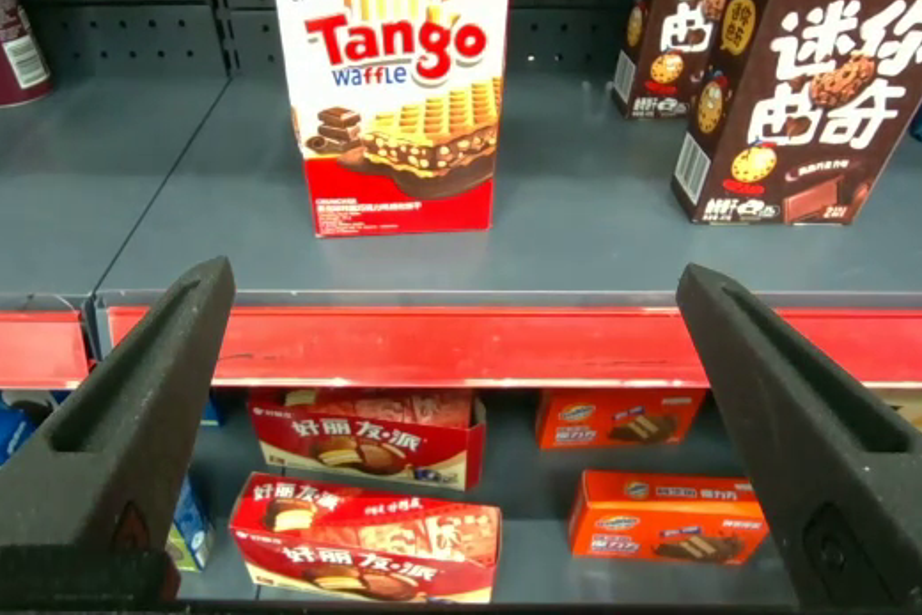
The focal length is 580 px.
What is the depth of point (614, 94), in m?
0.462
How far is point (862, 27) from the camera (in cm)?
26.6
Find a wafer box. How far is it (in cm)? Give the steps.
Location: (394, 101)
Edges: (291, 107), (502, 107)
Size in the image = 502 - 291 = 211 px
True size: about 10.6 cm
Distance = focal length * true size / size in the image = 580 * 10.6 / 211 = 29.1 cm
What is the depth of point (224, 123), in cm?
44.0
